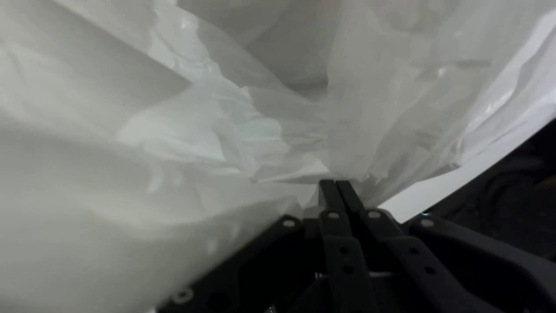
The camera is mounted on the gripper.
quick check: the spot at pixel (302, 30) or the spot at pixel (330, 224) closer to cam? the spot at pixel (330, 224)
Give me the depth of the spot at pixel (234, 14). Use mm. 187 mm
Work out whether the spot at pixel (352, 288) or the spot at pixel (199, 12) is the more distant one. the spot at pixel (199, 12)
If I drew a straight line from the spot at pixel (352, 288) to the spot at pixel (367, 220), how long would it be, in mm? 49 mm
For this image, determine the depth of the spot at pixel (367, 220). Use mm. 125 mm
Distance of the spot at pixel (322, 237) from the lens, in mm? 106 mm
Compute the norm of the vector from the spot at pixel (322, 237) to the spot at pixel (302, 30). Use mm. 147 mm
